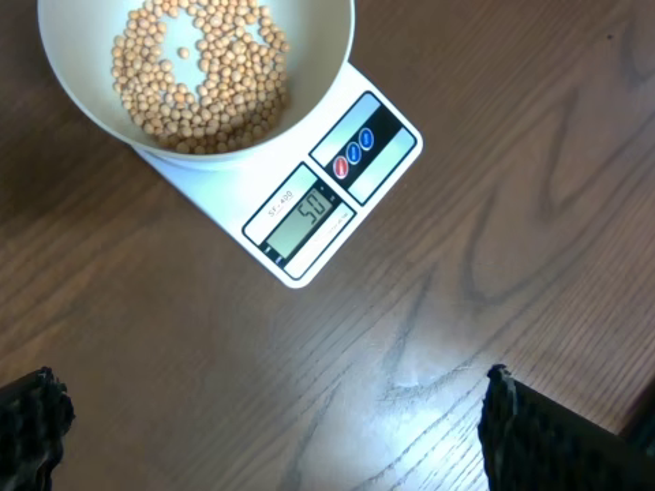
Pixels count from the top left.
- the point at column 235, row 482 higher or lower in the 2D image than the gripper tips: lower
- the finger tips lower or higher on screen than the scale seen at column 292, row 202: lower
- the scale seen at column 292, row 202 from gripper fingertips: 22.9 cm
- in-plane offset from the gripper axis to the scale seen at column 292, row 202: 1.0 cm to the right, then 3.8 cm down
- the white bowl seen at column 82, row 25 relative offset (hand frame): 11.3 cm to the left, then 7.5 cm up, then 21.3 cm forward
